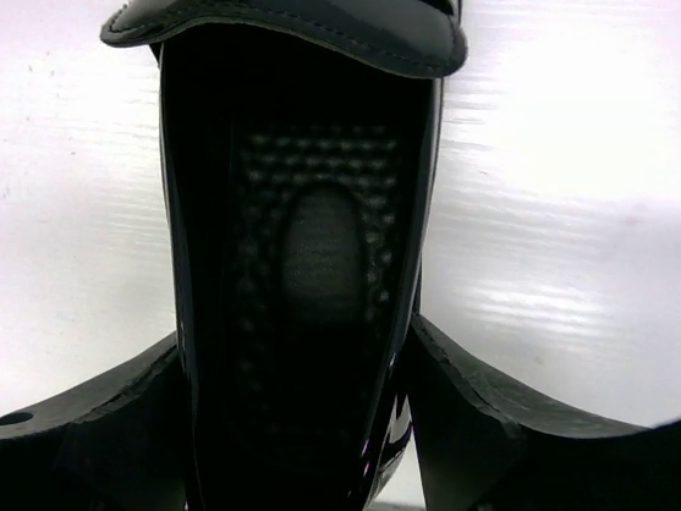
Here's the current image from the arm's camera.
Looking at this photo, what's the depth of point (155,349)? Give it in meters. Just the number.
0.11
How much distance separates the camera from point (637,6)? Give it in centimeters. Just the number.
19
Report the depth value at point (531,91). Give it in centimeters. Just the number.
20
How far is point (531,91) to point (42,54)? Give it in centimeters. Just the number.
21
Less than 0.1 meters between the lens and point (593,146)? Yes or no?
No
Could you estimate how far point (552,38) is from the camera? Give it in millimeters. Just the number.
195
